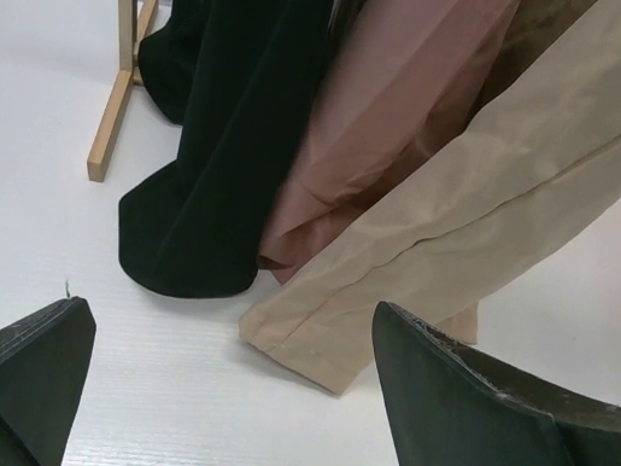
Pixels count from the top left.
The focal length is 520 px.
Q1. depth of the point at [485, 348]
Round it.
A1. I'd say 0.45 meters.

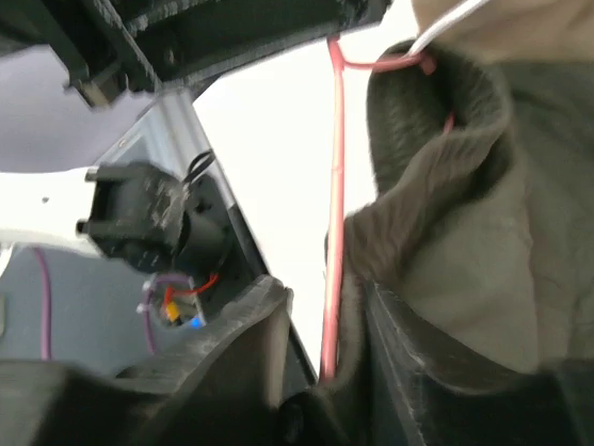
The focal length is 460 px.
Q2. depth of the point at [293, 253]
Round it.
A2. I'd say 0.46 meters.

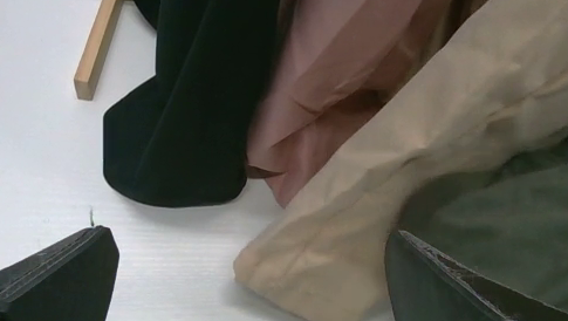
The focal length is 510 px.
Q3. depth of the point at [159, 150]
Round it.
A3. I'd say 0.33 meters.

